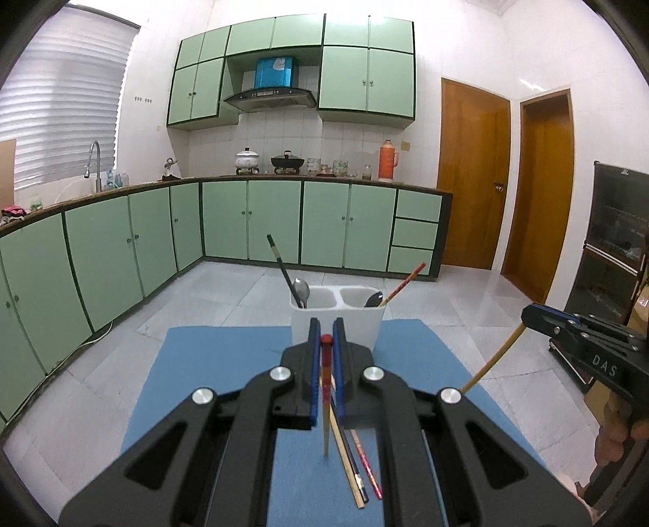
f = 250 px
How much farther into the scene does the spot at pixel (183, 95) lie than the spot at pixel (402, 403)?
1.67m

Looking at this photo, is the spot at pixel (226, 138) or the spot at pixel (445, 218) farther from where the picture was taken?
the spot at pixel (226, 138)

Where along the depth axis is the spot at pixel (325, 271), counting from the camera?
2.14m

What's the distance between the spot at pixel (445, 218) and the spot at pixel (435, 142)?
0.92m

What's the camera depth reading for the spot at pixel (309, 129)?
2.22m

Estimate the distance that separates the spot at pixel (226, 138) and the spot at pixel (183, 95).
0.73m

